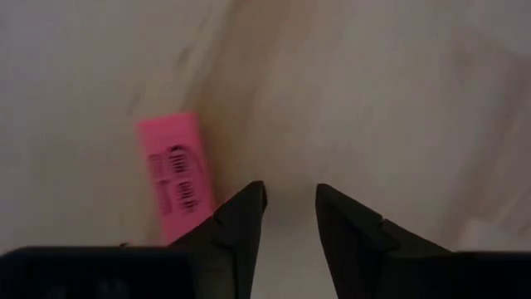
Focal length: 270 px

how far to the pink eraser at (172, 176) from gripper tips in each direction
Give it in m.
Should be 0.042 meters to the left, 0.017 meters up and 0.014 meters back.
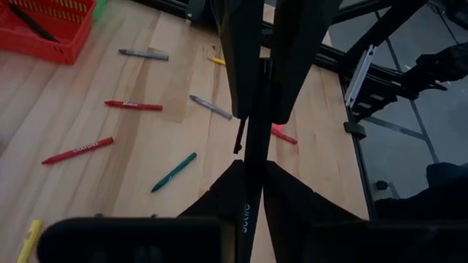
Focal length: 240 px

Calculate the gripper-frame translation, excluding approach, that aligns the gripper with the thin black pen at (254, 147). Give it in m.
About 0.003 meters to the left and 0.017 meters up.
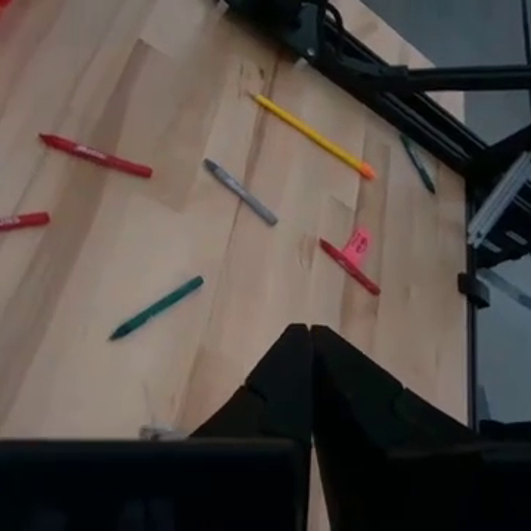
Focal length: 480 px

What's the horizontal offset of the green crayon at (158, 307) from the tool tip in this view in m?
0.098 meters to the left, roughly.
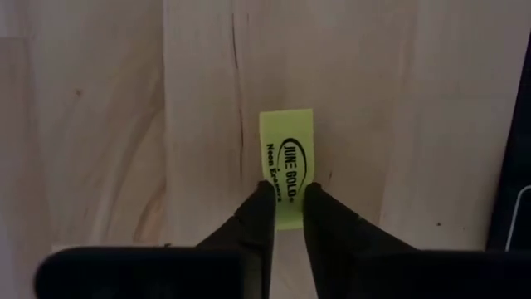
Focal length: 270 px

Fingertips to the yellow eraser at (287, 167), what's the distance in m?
About 0.015 meters from the yellow eraser at (287, 167).
